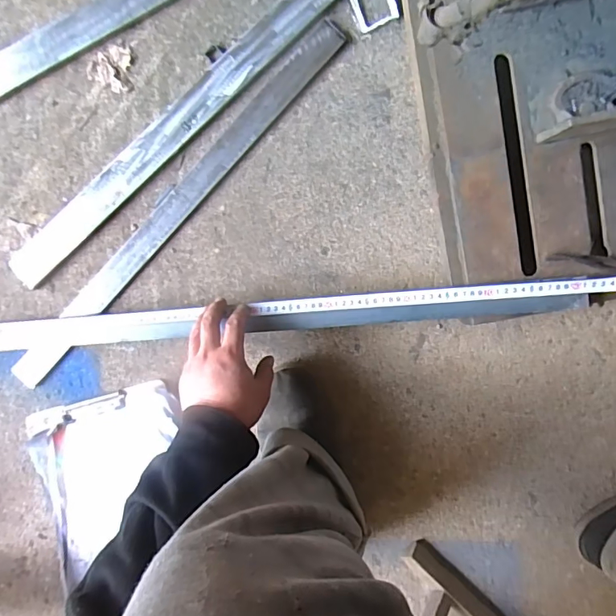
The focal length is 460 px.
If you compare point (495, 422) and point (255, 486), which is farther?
point (495, 422)

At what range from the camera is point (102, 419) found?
0.667 m

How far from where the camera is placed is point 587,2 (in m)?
0.524

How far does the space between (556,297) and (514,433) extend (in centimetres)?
20.8

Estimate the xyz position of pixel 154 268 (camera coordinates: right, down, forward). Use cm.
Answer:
(-21.5, -5.4, 65.1)

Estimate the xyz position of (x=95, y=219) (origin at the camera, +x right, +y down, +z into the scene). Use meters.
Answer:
(-0.292, -0.122, 0.642)

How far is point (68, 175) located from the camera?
0.647 m

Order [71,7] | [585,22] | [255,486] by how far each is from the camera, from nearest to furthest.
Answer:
[255,486] < [585,22] < [71,7]

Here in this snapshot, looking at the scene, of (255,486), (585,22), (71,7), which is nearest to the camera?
(255,486)

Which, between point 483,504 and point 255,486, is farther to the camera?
point 483,504

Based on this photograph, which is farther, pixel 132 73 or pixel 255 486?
pixel 132 73

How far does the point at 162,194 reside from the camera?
25.19 inches

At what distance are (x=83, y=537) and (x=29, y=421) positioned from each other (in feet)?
0.612

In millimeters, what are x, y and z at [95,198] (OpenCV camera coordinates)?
(-289, -150, 636)

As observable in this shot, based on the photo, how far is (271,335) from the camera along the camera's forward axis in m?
0.651

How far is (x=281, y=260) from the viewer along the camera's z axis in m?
0.638

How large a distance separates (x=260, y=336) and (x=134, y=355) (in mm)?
184

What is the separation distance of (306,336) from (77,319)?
327mm

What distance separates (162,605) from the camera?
210 mm

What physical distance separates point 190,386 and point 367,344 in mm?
244

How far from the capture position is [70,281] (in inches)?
25.92

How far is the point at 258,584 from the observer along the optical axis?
0.745ft

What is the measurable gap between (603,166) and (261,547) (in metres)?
0.561
